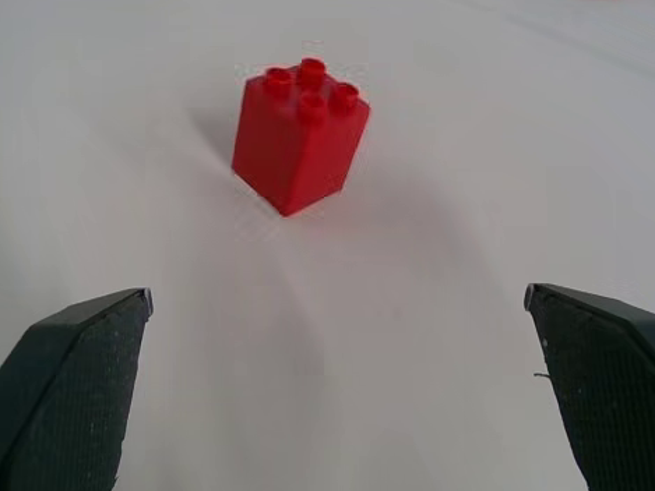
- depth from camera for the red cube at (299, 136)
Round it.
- 18 cm
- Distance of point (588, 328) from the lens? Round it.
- 8 cm
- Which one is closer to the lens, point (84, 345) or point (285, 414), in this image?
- point (84, 345)
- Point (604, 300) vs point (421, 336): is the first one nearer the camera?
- yep
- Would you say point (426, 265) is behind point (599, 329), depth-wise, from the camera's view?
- yep
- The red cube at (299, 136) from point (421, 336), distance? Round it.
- 7 cm
